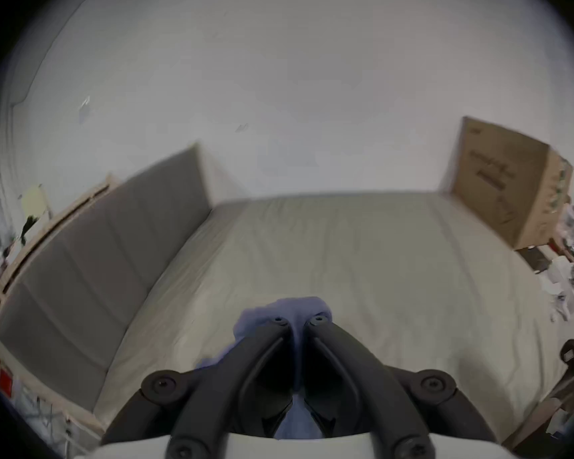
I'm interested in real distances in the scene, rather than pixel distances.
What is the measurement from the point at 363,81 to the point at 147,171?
1.020m

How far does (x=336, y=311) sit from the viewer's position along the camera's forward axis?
427mm

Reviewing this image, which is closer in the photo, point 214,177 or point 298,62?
point 298,62

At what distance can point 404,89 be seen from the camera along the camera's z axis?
2.169ft

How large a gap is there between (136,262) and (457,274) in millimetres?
1041

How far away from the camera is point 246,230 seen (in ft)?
2.602

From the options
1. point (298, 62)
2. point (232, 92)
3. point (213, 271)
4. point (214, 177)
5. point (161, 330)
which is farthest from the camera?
point (214, 177)

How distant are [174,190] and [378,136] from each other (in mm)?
1011

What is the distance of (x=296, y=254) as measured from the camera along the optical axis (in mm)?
625

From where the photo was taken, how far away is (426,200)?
844 mm

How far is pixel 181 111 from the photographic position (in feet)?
2.722

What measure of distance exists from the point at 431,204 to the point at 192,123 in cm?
137.0

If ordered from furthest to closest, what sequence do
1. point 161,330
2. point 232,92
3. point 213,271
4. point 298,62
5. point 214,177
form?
point 214,177, point 232,92, point 298,62, point 213,271, point 161,330

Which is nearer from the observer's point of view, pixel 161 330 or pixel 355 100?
pixel 161 330

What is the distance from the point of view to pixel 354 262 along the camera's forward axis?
55.7cm

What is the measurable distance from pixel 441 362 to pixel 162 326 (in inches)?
27.96

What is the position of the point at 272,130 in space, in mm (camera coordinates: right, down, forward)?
(-80, -504, 878)

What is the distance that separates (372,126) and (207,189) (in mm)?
960

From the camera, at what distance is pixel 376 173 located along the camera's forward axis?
3.076 feet

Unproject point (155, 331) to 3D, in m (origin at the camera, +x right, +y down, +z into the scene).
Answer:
(-0.378, 0.287, 0.408)

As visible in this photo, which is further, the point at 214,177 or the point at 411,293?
the point at 214,177

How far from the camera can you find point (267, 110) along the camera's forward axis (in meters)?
0.823

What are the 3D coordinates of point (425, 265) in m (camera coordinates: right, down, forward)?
(0.434, 0.115, 0.487)
